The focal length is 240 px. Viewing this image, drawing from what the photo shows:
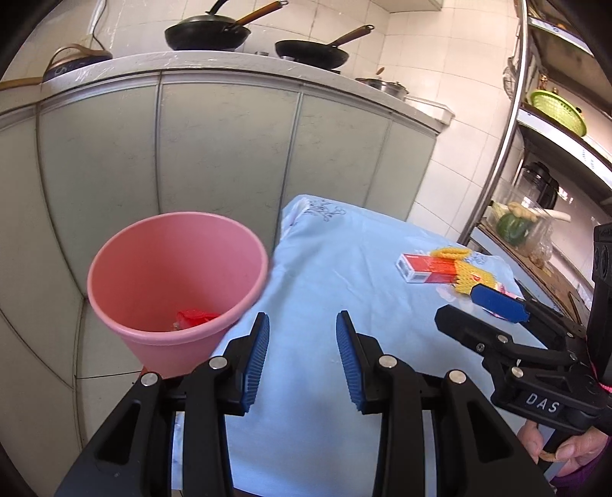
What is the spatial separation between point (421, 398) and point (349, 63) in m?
1.529

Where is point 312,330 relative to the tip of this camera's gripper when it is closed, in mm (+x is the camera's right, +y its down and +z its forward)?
(8, 33, 87)

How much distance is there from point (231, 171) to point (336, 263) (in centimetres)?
47.5

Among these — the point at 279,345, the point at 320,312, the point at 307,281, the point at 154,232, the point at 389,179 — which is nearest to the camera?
the point at 279,345

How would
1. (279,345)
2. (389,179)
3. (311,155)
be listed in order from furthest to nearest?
(389,179), (311,155), (279,345)

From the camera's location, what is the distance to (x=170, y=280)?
0.344 m

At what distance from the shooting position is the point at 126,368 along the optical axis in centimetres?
48.6

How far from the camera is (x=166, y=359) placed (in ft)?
0.607

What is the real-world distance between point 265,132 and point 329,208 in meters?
0.365

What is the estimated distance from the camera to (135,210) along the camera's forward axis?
0.531 meters

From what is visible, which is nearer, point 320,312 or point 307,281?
point 320,312

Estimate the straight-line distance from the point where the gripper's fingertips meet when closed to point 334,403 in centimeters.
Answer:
8.8

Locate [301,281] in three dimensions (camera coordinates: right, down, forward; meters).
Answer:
(-0.003, 0.025, 0.268)

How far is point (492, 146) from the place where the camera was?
2.259 ft

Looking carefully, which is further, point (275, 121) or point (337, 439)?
point (275, 121)

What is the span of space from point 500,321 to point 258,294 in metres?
0.377

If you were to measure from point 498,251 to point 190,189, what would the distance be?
87.7 centimetres

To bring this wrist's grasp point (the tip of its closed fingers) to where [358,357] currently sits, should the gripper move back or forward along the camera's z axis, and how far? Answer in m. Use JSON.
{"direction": "back", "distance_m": 0.048}

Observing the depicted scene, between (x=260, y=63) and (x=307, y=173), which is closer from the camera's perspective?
(x=260, y=63)

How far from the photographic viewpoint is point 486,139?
2.302 feet

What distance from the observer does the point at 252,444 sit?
12.0 centimetres

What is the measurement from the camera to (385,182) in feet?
3.116

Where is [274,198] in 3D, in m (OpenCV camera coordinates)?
(-0.100, -0.198, 0.748)

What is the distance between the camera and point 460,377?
2.45 inches

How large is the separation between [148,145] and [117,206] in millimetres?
192

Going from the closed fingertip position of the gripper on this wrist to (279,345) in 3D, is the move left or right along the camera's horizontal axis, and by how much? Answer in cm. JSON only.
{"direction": "left", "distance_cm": 2.1}

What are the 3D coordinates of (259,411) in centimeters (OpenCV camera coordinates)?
(-3.3, 11.0, 14.3)
